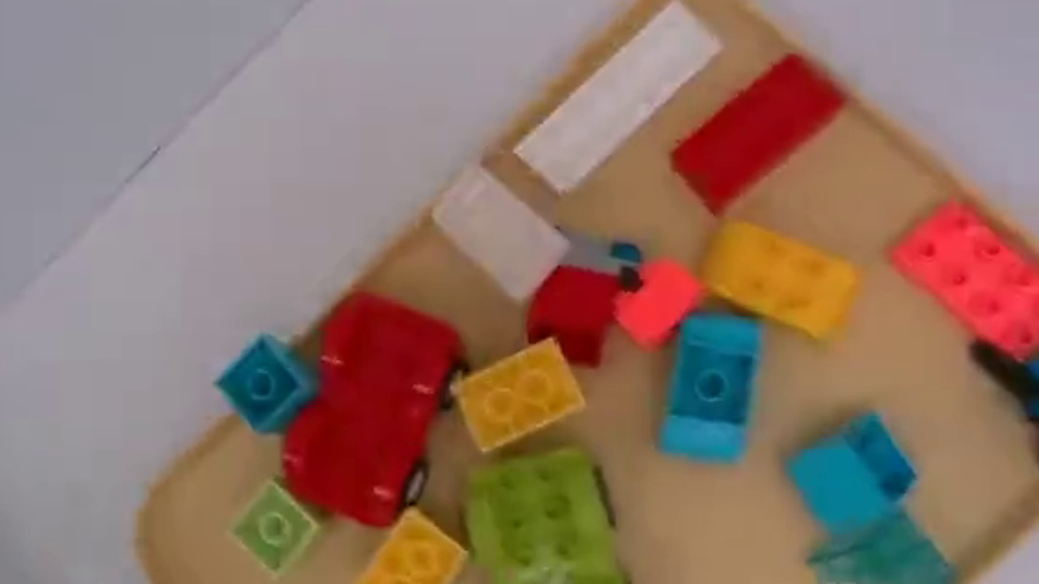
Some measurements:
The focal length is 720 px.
If a tool sweeps the red tile near (x=760, y=132) leftward in the camera image, does the red tile near (x=760, y=132) get closer to the red car near (x=372, y=405)? -> yes
Which sideways nudge to the blue block near (x=712, y=385) is the risky one with the red car near (x=372, y=405) nearby, right or left from the camera's view? -> left
In this photo, which way should my eyes move to go from the red tile near (x=760, y=132) to the green car near (x=550, y=568), left or right? -> left
Zoomed in at the bottom of this image and scrolling up, which of the green car near (x=550, y=568) or the red car near (x=372, y=405) comes into view first? -> the green car
If the blue block near (x=712, y=385) is tapped gently on its left side as the camera sees it, so it shifts a bit, are the green car near (x=550, y=568) and the blue block near (x=712, y=385) closer together or further apart afterwards? -> further apart
